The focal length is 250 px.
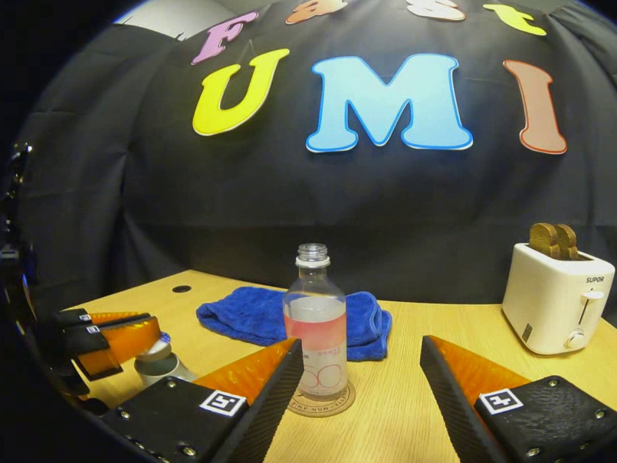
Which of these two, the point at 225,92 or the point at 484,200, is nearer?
the point at 484,200

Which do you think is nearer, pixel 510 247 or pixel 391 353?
pixel 391 353

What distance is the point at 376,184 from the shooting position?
1.599 ft

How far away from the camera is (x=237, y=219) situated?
64.9cm

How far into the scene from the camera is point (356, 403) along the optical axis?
0.204 m

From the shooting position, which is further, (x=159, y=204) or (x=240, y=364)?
(x=159, y=204)

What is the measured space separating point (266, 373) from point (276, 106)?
2.160 feet

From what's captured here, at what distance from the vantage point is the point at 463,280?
0.431m

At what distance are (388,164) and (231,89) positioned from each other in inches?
22.34

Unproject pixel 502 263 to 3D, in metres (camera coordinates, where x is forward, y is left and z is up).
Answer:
(0.386, -0.393, -0.074)

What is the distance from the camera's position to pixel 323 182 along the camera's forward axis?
0.537 m

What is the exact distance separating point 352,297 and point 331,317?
259mm

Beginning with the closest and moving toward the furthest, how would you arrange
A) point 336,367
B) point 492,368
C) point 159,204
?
point 492,368 < point 336,367 < point 159,204

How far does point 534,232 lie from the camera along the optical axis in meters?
0.275

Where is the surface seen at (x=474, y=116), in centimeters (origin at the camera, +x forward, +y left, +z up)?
(37.6, -33.1, 28.6)

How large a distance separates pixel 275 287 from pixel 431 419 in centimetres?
52.5

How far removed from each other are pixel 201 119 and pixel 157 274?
0.688 metres

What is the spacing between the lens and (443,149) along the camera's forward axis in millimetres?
418

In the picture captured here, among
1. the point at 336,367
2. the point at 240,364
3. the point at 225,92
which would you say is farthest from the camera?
the point at 225,92

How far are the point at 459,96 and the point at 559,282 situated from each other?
18.31 inches

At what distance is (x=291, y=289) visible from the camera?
0.204 m

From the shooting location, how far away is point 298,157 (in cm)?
55.7

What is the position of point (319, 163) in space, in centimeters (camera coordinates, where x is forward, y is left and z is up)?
(53.6, -2.0, 17.3)
